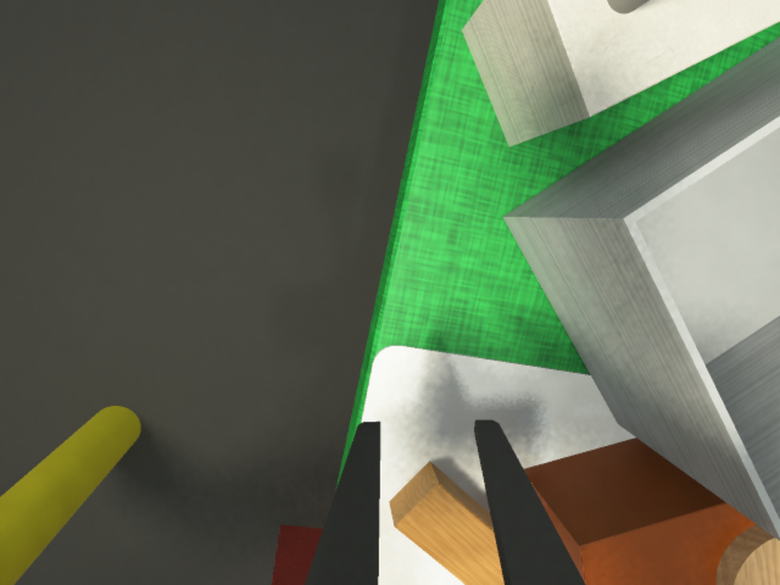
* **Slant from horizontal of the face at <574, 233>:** 90°
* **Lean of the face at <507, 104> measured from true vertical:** 0°
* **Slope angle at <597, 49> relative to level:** 0°
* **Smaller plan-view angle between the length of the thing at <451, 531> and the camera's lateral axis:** 45°
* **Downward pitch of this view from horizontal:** 78°
